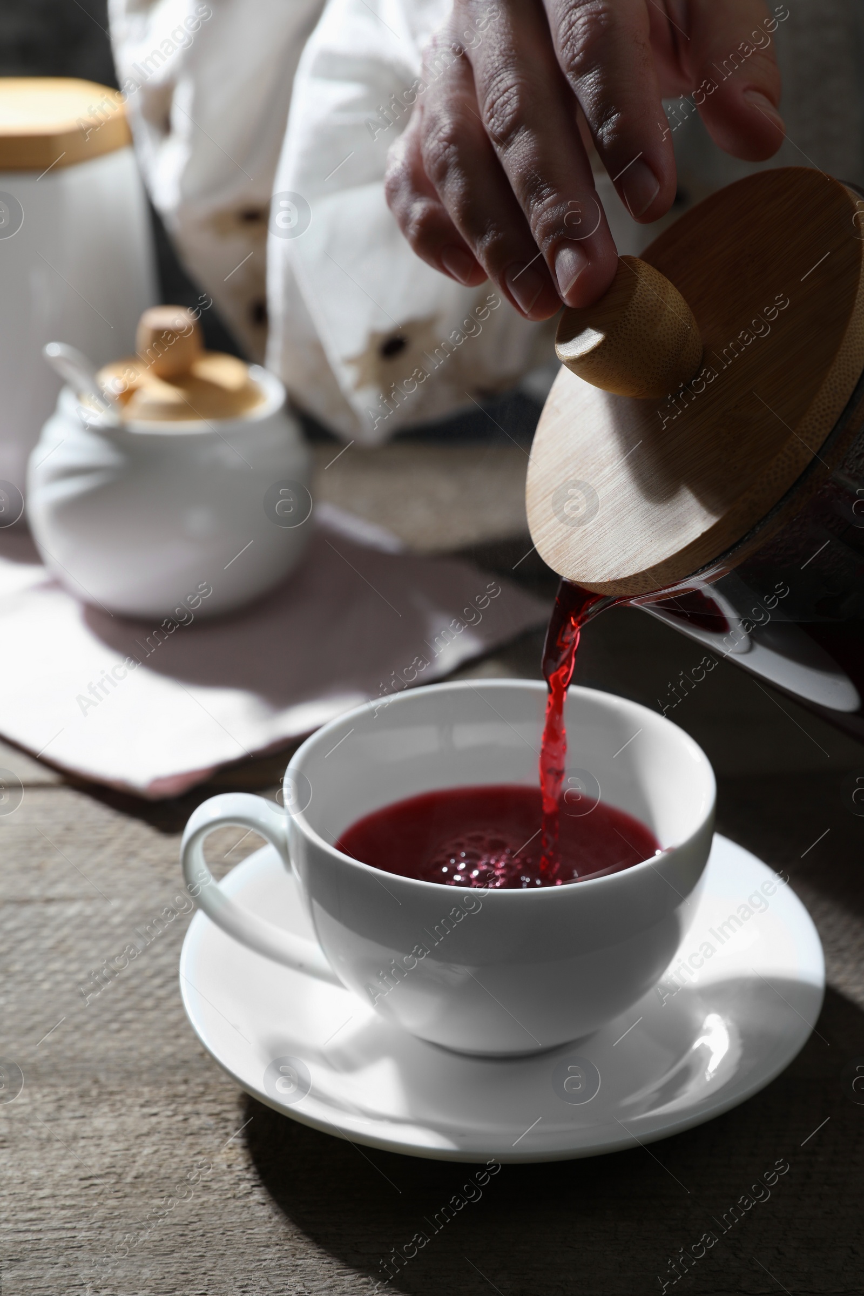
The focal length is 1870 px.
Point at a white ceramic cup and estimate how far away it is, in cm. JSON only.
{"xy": [457, 928], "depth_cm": 39.8}
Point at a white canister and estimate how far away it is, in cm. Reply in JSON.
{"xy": [170, 506], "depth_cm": 63.9}
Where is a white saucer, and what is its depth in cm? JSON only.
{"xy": [538, 1090], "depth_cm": 41.4}
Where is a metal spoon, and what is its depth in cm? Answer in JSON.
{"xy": [80, 379], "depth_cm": 64.8}
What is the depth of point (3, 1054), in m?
0.447
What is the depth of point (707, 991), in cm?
44.1
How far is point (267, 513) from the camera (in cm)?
65.1
